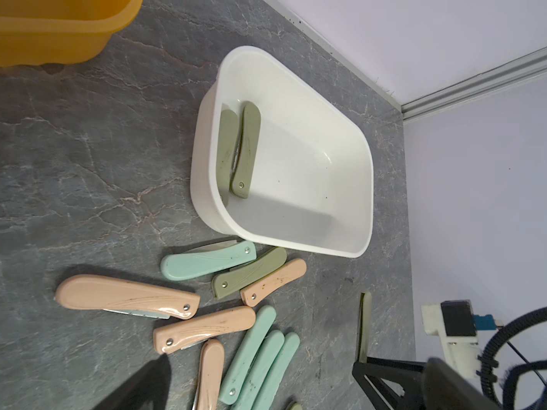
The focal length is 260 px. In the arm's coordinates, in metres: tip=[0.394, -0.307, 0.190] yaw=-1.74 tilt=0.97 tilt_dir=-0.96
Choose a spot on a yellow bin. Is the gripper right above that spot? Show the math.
Yellow bin: pixel (39, 35)
Spot straight below the gripper: (141, 318)
Error right in the picture ≈ -0.077 m
Error up in the picture ≈ 0.149 m
Picture right, in the arm's axes = (cos(yaw), sin(yaw)) = (cos(-1.74), sin(-1.74)) = (-0.168, -0.986)
Picture up, in the arm's axes = (-sin(yaw), cos(yaw)) = (0.986, -0.168)
Move = error right * picture right + error up * picture up = -0.077 * (-0.168, -0.986) + 0.149 * (0.986, -0.168) = (0.160, 0.051) m
Target = tip + move = (0.394, -0.307) + (0.160, 0.051) = (0.554, -0.256) m
Length of the move = sqrt(0.160^2 + 0.051^2) = 0.168 m
Lined up (within 0.02 m)? 0.168 >= 0.02, so no
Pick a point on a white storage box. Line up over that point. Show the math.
White storage box: pixel (306, 209)
Spot straight below the gripper: (141, 318)
Error right in the picture ≈ 0.201 m
Error up in the picture ≈ 0.114 m
Picture right, in the arm's axes = (cos(yaw), sin(yaw)) = (cos(-1.74), sin(-1.74)) = (-0.168, -0.986)
Picture up, in the arm's axes = (-sin(yaw), cos(yaw)) = (0.986, -0.168)
Move = error right * picture right + error up * picture up = 0.201 * (-0.168, -0.986) + 0.114 * (0.986, -0.168) = (0.079, -0.217) m
Target = tip + move = (0.394, -0.307) + (0.079, -0.217) = (0.473, -0.524) m
Length of the move = sqrt(0.079^2 + (-0.217)^2) = 0.231 m
Already lined up (within 0.02 m)? 0.231 >= 0.02, so no
